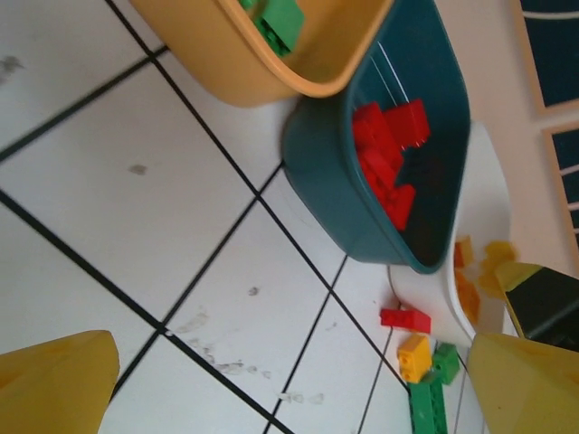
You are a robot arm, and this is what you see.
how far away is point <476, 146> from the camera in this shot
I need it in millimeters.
437 millimeters
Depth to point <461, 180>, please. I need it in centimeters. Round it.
33 centimeters
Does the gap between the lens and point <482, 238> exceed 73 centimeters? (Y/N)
N
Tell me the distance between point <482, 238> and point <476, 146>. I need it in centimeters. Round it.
12 centimeters
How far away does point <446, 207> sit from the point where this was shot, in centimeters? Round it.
32 centimeters
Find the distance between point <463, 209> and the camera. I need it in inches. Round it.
20 inches
